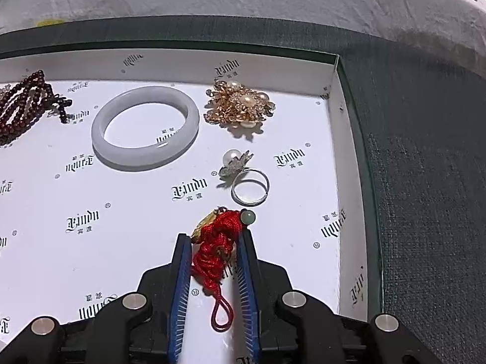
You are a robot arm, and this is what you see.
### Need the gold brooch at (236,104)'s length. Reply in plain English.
Somewhere around 41 mm.

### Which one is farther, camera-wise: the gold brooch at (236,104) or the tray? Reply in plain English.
The gold brooch.

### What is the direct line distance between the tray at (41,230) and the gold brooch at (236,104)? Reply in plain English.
That's roughly 133 mm.

